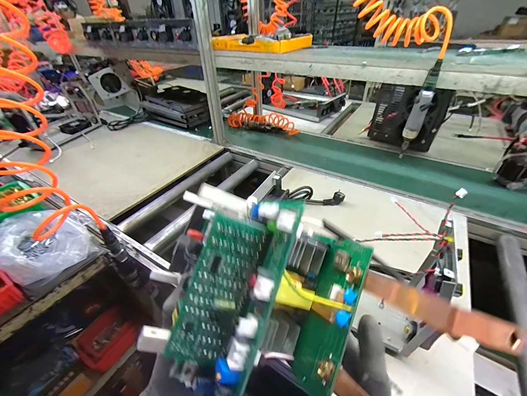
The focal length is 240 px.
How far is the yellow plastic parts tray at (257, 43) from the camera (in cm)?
93.5
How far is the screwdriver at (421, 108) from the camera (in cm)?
69.7
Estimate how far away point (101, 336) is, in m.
0.780
